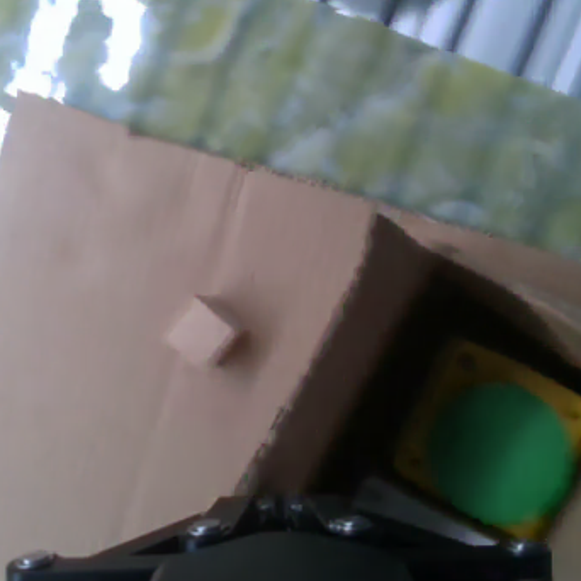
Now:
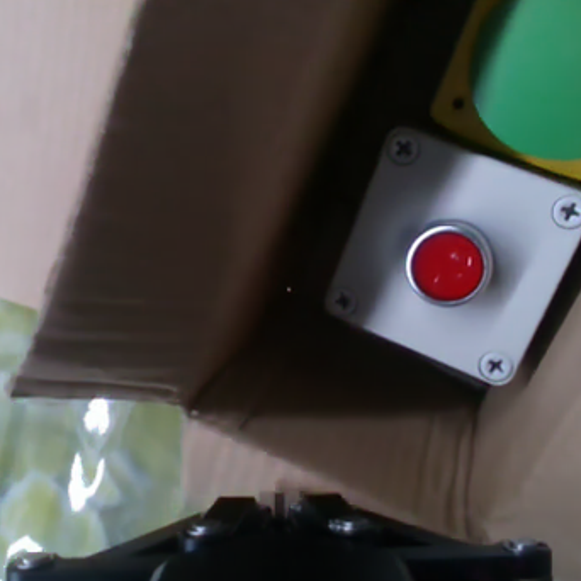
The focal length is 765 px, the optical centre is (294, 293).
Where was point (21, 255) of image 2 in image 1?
[9, 541]
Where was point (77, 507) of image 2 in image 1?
out of view
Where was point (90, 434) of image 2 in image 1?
out of view
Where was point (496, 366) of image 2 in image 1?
out of view
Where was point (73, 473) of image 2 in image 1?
out of view
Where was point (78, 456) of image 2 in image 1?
out of view
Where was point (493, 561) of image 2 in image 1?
on the gripper
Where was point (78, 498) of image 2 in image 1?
out of view
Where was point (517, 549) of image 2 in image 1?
on the gripper
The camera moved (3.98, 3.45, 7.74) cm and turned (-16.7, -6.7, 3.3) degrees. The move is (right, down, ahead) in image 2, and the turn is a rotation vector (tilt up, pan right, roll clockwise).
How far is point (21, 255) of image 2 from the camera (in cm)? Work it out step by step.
Same point in image 1: (9, 541)
Lens distortion: small
With the camera's turn undone = (9, 541) rotated by (16.7, 6.7, -3.3) degrees = (126, 318)
Parallax in x = 126 - 21 = 105 px
Pixels from centre = 126 - 294 = -168 px
Depth = (focal length * move right - pixels from centre * move ahead) / parallax = (765 * 3.98 - (-168) * 7.74) / 105 = (3044.7 - (-1300.32)) / 105 = 4345.02 / 105 = 41.4 cm
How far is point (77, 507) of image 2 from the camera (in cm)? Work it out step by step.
Same point in image 1: out of view, so can't triangulate
Estimated depth ≈ 46.6 cm
